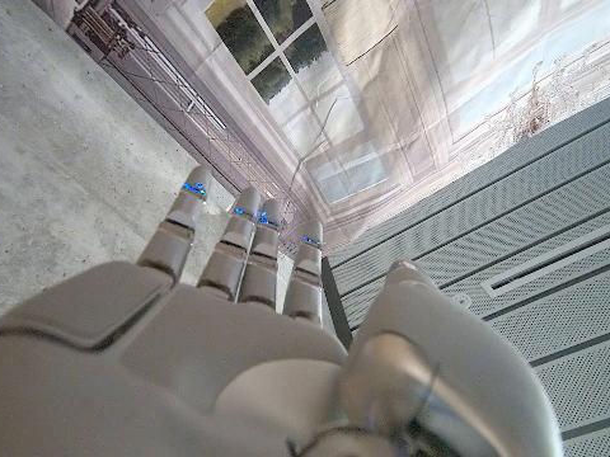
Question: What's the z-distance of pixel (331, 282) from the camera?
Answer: 1.67 m

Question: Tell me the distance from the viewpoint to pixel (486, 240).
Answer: 1.40 m

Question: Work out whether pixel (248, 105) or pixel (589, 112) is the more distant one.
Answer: pixel (589, 112)

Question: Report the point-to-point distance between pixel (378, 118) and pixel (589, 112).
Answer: 1.57 m

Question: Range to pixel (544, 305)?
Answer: 1.17 m

